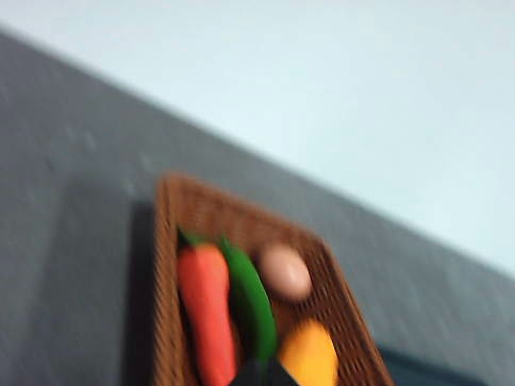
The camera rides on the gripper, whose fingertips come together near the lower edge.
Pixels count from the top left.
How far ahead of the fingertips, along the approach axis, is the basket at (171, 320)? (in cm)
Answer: The fingertips would draw even with the basket at (171, 320) after a forward move of 15.6 cm.
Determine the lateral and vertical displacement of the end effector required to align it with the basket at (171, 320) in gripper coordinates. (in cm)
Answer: The alignment correction needed for the basket at (171, 320) in the gripper frame is 5.7 cm to the left and 6.9 cm down.
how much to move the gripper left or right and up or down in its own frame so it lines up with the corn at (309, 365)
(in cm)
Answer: Aligning the claw with the corn at (309, 365) in the gripper's own frame takes 3.1 cm to the right and 12.3 cm down.
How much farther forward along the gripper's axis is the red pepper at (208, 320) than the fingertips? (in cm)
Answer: The along-axis distance from the fingertips to the red pepper at (208, 320) works out to 20.7 cm.
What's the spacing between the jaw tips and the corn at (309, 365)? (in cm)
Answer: The corn at (309, 365) sits 22.8 cm from the gripper's fingertips.
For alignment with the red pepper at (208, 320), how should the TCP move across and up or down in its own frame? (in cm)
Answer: The sideways and vertical offset from the gripper's axis to the red pepper at (208, 320) is 4.1 cm to the left and 9.6 cm down.
